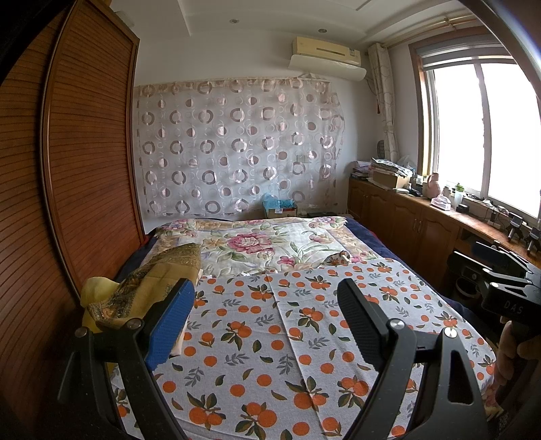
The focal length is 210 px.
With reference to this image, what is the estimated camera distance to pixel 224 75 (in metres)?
1.675

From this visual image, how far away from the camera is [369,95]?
6.268 ft

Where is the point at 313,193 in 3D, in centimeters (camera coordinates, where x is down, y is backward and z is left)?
(-39.6, -225.6, -52.8)

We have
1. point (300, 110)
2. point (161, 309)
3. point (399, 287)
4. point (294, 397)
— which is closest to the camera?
point (161, 309)

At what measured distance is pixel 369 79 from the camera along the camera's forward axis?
5.822 feet

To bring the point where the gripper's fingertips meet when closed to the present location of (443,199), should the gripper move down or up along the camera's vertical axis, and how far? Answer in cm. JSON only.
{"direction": "up", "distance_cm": 26.9}

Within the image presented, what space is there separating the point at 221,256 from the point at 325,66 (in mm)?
2070

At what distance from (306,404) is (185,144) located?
2149mm

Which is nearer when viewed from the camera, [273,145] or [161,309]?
[161,309]

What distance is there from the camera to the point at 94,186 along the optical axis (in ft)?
2.224

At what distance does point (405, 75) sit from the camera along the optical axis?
1.350 meters

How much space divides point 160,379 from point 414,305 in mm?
483

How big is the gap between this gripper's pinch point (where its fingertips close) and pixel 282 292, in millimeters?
307

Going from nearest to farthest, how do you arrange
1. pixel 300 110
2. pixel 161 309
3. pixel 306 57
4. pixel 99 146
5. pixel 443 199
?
pixel 161 309 < pixel 99 146 < pixel 443 199 < pixel 306 57 < pixel 300 110

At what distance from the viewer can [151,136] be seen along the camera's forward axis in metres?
1.767

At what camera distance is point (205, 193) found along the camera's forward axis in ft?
6.775

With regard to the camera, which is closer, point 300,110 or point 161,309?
point 161,309

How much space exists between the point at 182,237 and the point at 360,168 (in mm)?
1942

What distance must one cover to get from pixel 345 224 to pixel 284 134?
3.696 feet

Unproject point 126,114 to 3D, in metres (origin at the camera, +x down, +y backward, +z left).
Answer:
(-0.667, -0.891, 0.802)

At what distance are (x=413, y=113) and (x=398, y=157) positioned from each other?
542 mm

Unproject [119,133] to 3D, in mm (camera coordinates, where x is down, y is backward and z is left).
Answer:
(-519, -851, 789)

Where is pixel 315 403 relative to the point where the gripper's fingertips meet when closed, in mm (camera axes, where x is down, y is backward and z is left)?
(186, -62, -65)

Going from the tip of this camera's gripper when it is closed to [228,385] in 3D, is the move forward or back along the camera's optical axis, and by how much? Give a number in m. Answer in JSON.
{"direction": "forward", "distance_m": 0.092}

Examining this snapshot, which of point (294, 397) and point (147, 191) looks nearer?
point (294, 397)

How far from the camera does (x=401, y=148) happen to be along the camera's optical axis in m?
1.782

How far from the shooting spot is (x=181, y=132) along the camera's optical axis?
71.24 inches
